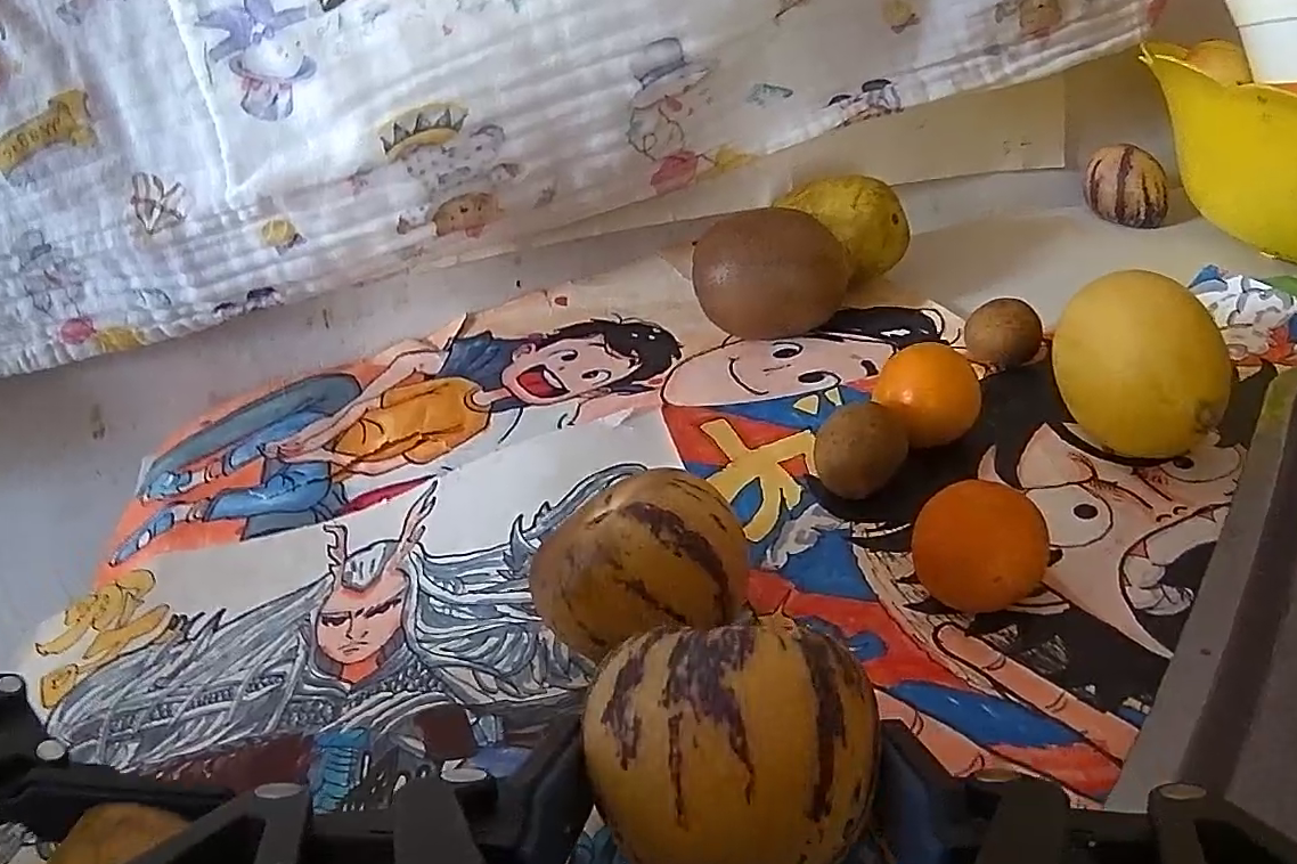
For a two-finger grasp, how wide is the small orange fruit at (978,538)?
Side to side, the width of the small orange fruit at (978,538) is about 3.3 cm.

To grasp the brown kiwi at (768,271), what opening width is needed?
The brown kiwi at (768,271) has a width of 6.5 cm.

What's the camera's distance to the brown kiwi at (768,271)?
The distance between the lens and the brown kiwi at (768,271) is 33.2 cm.

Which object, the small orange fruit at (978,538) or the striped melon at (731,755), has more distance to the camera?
Of the small orange fruit at (978,538) and the striped melon at (731,755), the one farther from the camera is the small orange fruit.

